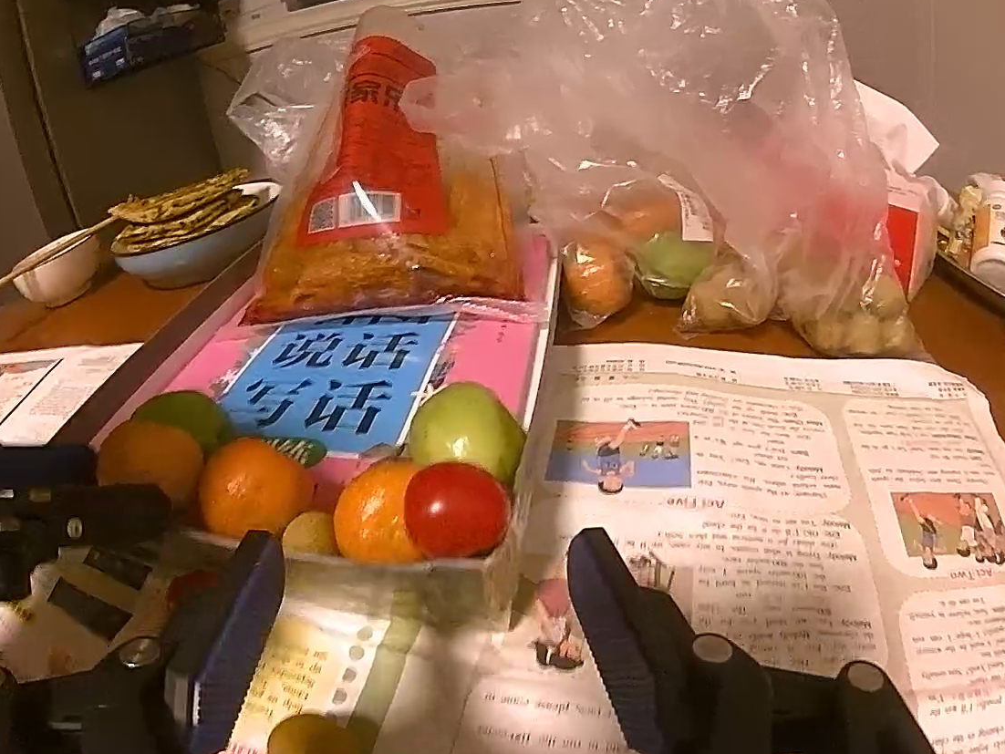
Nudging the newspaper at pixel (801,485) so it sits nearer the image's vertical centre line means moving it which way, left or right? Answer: left
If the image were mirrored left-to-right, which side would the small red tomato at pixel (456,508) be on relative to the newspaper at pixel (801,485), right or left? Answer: right
